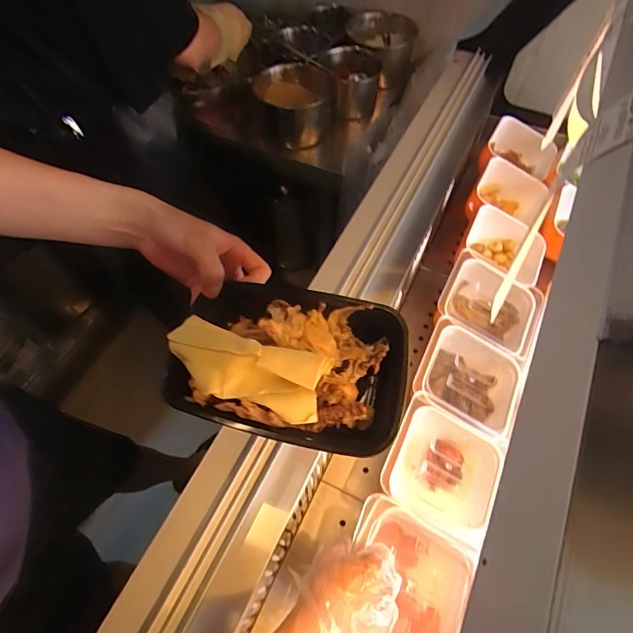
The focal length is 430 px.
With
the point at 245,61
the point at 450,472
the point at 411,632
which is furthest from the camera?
the point at 245,61

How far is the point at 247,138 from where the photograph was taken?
1.07m

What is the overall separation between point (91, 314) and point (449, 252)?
1296 millimetres

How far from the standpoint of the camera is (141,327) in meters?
1.38

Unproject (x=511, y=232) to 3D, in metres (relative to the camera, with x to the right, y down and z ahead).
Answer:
(0.413, -0.178, 0.907)

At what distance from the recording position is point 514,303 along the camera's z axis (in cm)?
81.4

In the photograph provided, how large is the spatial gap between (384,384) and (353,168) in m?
0.70

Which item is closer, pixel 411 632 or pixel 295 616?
pixel 295 616

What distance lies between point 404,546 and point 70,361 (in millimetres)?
1212

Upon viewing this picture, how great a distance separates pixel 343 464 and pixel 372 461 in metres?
0.05

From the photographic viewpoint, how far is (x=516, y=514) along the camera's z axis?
0.15 meters

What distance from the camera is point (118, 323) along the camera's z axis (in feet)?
4.51

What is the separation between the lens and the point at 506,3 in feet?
3.85

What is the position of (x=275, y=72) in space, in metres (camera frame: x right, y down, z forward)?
(-0.098, -0.585, 1.029)

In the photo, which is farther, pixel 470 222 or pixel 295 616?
pixel 470 222

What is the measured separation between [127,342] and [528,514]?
141.7cm

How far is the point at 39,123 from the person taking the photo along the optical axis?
72.8 cm

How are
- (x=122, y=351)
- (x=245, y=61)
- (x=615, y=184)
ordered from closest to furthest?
(x=615, y=184)
(x=245, y=61)
(x=122, y=351)

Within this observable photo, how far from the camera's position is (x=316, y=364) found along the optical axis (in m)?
0.35

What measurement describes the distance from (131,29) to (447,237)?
89.4cm

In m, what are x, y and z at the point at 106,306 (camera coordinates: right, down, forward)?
(-0.659, -0.031, 1.343)

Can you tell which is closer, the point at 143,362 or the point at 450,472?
the point at 450,472

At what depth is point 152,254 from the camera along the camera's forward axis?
17.26 inches
